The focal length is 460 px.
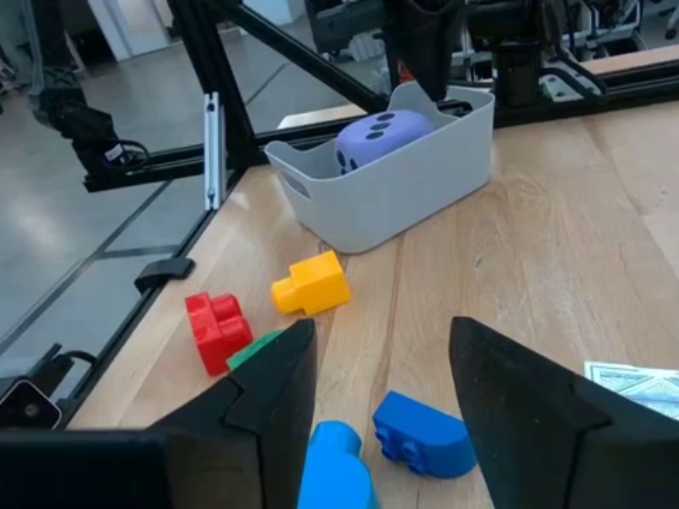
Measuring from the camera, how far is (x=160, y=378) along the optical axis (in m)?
0.341

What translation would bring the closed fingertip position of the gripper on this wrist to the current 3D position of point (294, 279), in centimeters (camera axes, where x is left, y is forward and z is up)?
(4.4, 24.2, 0.0)

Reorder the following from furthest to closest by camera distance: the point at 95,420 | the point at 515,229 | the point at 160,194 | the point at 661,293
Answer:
the point at 160,194, the point at 515,229, the point at 95,420, the point at 661,293

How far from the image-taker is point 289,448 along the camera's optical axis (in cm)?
7.5

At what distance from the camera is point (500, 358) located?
0.263 ft

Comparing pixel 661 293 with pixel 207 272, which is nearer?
pixel 661 293

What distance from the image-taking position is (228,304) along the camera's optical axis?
1.155ft

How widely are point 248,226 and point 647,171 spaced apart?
1.274 ft

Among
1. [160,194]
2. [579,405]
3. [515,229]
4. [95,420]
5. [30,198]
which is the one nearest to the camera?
[579,405]

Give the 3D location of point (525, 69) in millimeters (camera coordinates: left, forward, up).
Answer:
(-209, 513, 208)

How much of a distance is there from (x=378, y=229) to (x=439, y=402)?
174mm

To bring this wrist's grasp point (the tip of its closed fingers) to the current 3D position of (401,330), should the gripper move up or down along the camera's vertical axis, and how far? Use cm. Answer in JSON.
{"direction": "down", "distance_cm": 3.4}

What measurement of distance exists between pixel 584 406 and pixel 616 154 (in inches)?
17.97

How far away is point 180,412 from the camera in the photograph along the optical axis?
62mm

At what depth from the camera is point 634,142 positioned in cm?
44.8

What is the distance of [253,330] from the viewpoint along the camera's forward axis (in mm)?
361

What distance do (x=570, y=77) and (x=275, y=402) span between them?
582mm

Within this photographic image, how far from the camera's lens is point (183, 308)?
1.331ft

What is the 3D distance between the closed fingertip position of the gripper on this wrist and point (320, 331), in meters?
0.237

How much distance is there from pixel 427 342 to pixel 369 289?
0.252 ft

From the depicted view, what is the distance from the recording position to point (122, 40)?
4.876 meters

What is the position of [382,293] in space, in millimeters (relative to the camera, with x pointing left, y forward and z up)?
(-34, 360, -31)

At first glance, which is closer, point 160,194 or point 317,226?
point 317,226

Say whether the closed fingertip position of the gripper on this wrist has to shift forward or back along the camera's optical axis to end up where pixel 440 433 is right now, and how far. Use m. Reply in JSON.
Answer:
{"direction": "forward", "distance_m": 0.110}

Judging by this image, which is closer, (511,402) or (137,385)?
(511,402)

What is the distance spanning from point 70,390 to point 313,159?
0.301 meters

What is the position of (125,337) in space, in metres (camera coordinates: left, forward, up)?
(0.186, 0.393, -0.072)
